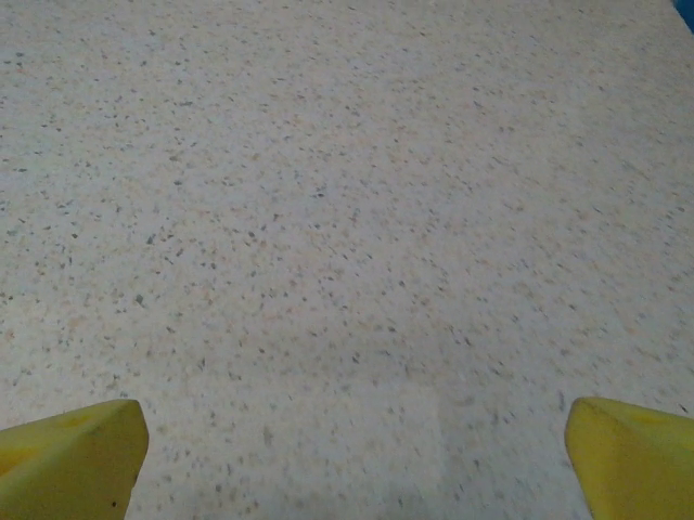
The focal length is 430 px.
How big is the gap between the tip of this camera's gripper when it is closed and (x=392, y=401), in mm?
88

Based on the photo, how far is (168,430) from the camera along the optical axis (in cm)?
16.1

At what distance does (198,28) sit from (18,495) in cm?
30.6

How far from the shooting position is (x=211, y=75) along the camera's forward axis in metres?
0.27

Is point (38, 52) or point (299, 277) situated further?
point (38, 52)

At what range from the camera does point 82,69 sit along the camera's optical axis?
25.6cm

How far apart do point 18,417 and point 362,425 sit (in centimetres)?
13.0

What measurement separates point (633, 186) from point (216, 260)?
0.25 m

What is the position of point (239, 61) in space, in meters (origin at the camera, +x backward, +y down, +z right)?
(-0.276, -0.133, -0.072)

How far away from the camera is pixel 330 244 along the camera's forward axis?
0.21 metres

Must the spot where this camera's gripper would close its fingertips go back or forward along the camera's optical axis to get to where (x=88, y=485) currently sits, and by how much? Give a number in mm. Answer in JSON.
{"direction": "back", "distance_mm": 18}

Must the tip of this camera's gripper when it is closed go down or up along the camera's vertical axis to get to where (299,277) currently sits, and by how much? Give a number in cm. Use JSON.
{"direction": "up", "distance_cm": 2.8}

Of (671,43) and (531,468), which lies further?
(671,43)

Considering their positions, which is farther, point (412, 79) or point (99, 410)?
point (412, 79)

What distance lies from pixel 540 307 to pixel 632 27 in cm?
30.5

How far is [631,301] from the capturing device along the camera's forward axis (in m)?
0.21

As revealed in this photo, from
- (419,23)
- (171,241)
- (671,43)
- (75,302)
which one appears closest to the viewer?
(75,302)

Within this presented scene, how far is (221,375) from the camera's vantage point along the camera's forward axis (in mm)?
174

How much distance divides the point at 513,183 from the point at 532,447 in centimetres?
14.5

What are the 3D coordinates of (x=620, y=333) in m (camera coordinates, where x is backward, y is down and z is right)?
(-0.205, 0.034, 0.133)

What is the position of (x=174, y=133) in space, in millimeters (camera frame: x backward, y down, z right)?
(-238, -74, -98)

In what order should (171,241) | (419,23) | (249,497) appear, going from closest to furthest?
(249,497), (171,241), (419,23)

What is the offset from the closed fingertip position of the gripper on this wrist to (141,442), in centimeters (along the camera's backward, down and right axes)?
(0.1, 0.5, -4.7)

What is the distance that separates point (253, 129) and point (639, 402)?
24.0cm

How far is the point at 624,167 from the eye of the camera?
0.27 meters

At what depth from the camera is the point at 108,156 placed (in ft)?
0.74

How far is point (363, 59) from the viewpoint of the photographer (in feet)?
0.96
